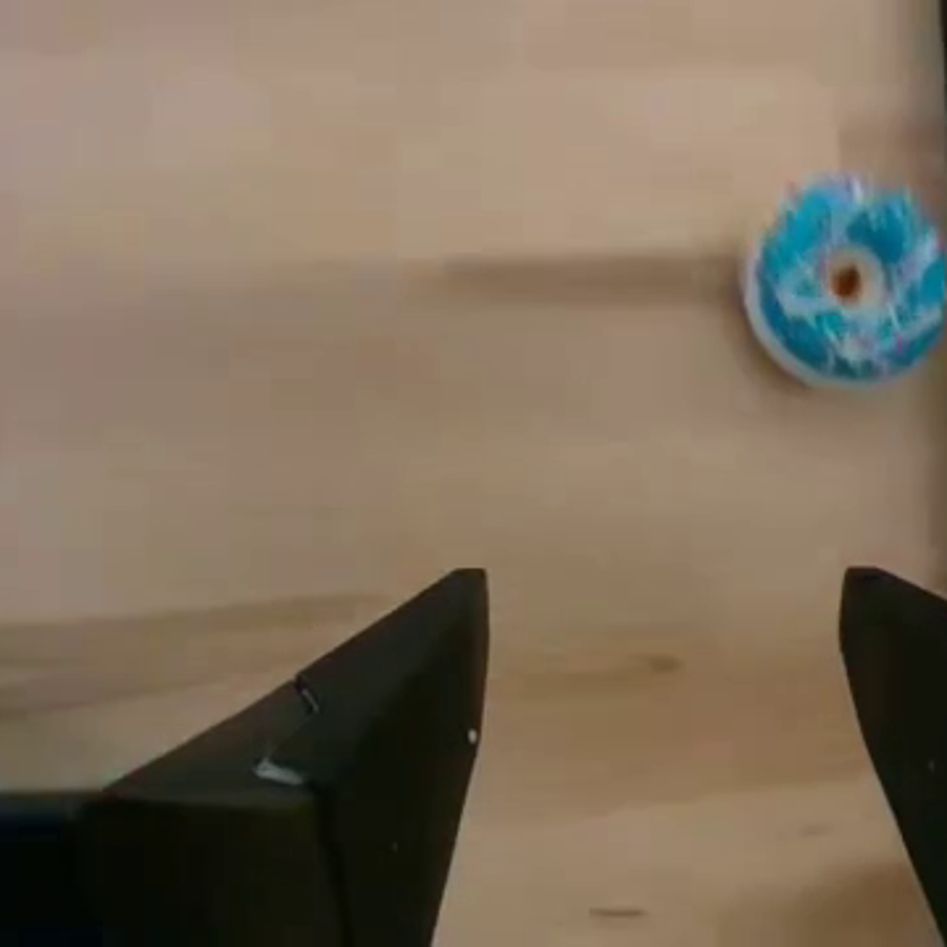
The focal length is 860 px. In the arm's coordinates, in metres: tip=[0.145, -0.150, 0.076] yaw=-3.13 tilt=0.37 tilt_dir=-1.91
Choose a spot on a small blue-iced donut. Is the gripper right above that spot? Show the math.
Small blue-iced donut: pixel (850, 272)
Going straight down, the gripper lands at: (592, 541)
Offset right in the picture ≈ 0.059 m
Offset up in the picture ≈ 0.064 m
Picture right, in the arm's axes = (cos(yaw), sin(yaw)) = (cos(-3.13), sin(-3.13)) = (-1.000, -0.012)
Picture up, in the arm's axes = (-sin(yaw), cos(yaw)) = (0.012, -1.000)
Move = offset right × picture right + offset up × picture up = 0.059 × (-1.000, -0.012) + 0.064 × (0.012, -1.000) = (-0.058, -0.065) m
Target = tip + move = (0.145, -0.150) + (-0.058, -0.065) = (0.087, -0.215) m
Length of the move = √((-0.058)² + (-0.065)²) = 0.087 m
Lined up (within 0.02 m)? 0.087 ≥ 0.02, so no
